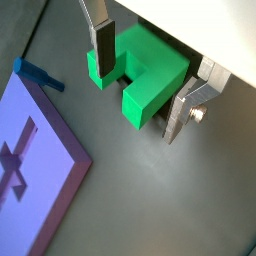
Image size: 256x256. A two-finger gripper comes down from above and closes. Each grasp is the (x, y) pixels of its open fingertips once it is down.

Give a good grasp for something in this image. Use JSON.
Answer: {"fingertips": [[29, 88], [37, 58]]}

